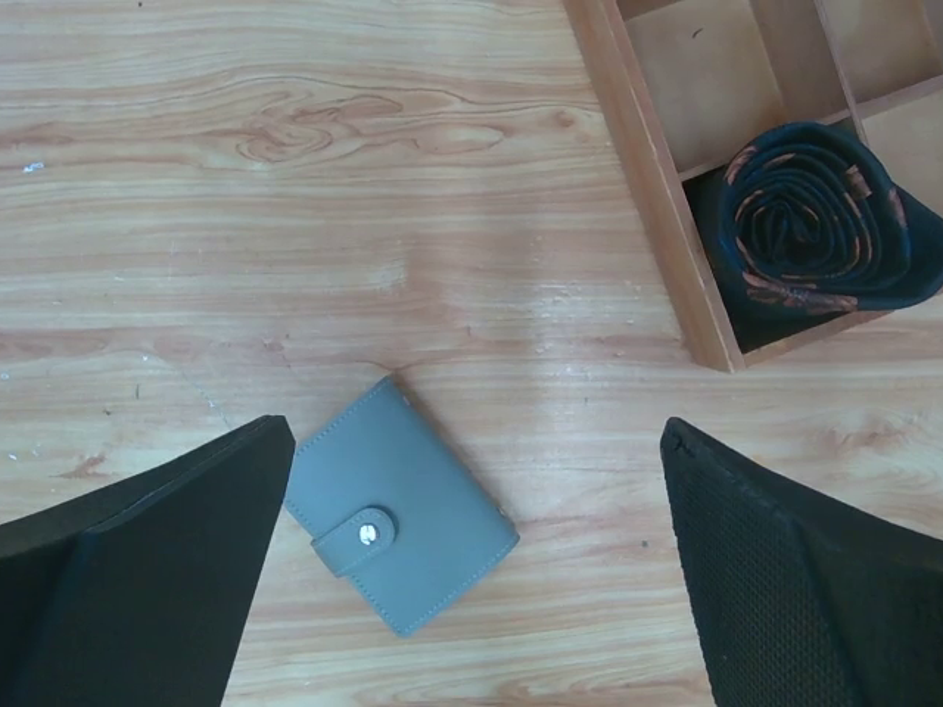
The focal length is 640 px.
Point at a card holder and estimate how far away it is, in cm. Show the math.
Pixel: (401, 519)
Endpoints: (324, 429), (461, 595)
Span in the image = sqrt((461 - 324)**2 + (595 - 429)**2) = 215 px
Actual span ~ 10.2 cm
Distance = focal length * actual span / span in the image = 640 * 10.2 / 215 = 30.4 cm
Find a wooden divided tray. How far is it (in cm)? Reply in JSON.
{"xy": [914, 72], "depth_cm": 31.6}
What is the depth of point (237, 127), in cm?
30.8
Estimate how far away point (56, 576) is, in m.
0.072
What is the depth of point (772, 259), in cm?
26.0
